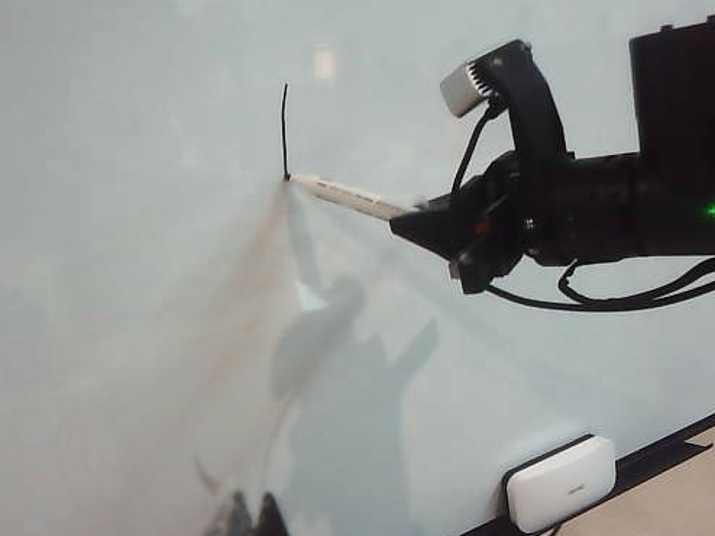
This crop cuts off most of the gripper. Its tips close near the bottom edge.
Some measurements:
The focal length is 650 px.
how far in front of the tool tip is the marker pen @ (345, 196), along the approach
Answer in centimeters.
It's 39.1 cm.
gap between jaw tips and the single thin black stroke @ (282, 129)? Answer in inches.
The gap is 16.6 in.
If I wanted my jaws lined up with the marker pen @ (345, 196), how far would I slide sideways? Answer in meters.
Just about 0.029 m right.
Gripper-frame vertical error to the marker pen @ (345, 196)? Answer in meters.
The up/down move of the end effector in its own frame that lines it up with the marker pen @ (345, 196) is 0.123 m down.
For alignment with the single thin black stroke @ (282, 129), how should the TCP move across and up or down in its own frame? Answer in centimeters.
It's 1.8 cm left and 7.8 cm down in the gripper's frame.
